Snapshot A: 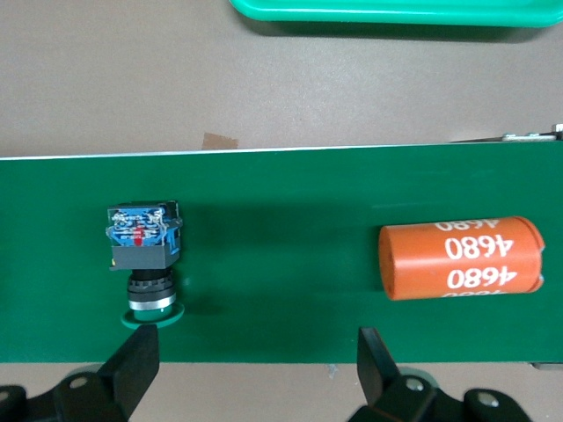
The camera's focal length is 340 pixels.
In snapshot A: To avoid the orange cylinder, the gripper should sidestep left.
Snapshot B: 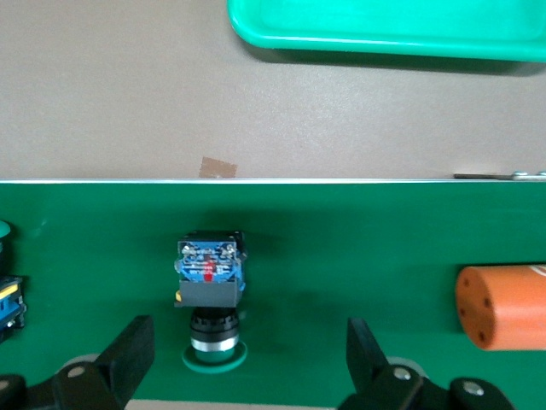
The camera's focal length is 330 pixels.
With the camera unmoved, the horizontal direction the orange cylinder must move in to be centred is left.
